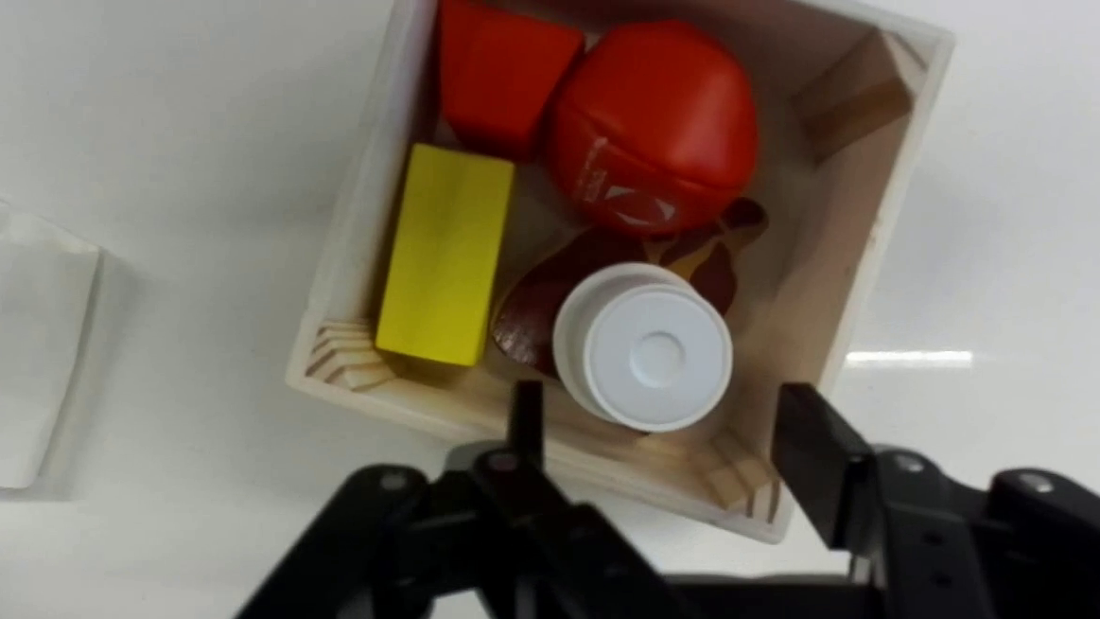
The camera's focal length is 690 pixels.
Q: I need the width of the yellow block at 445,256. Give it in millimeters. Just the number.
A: 31
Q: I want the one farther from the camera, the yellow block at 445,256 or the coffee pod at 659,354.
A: yellow block
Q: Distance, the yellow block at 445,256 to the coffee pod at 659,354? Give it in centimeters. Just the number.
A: 6.9
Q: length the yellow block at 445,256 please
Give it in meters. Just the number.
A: 0.061
